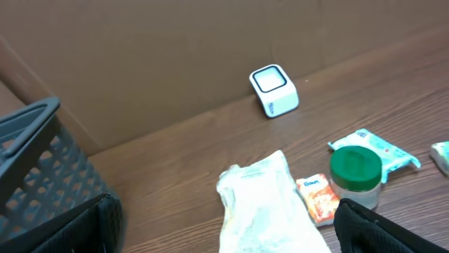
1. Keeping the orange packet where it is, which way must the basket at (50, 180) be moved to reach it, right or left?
right
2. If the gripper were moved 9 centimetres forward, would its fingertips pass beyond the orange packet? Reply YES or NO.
NO.
